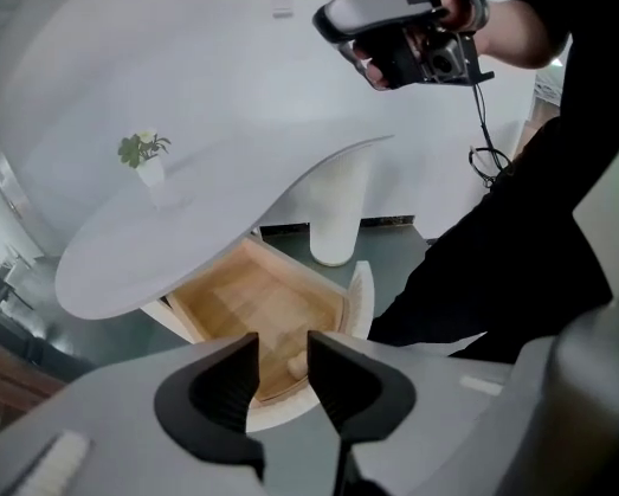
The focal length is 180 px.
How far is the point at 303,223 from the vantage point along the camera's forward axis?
1418mm

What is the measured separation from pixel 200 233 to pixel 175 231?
0.152ft

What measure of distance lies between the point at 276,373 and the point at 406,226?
169.2cm

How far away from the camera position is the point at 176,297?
29.3 centimetres

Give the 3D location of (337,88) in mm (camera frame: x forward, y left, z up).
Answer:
(720, -167, 797)

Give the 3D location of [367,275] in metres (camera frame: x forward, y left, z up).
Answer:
(0.241, -0.080, -0.037)

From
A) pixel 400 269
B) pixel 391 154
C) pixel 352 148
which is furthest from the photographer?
pixel 400 269

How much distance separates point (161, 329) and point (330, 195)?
1.23 meters

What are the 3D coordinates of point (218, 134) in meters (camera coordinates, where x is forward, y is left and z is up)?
(0.791, 0.479, 0.626)

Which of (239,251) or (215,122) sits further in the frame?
(215,122)

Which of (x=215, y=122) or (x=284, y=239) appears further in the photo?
(x=284, y=239)

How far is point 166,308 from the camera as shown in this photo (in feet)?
0.90

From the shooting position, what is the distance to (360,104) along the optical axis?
78.9 cm

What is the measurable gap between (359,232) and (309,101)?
1.06 m

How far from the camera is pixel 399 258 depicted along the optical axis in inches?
53.33

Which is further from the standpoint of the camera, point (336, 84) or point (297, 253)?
point (297, 253)

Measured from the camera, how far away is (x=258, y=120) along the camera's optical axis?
782mm

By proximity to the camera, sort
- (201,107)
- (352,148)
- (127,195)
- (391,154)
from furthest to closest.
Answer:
(391,154) > (201,107) > (352,148) > (127,195)

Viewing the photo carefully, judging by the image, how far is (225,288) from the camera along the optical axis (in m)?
0.40

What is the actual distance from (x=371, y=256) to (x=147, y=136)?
1408mm

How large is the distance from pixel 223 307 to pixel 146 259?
23.5cm

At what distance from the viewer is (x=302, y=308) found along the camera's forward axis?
383 millimetres

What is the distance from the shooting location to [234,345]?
0.287ft
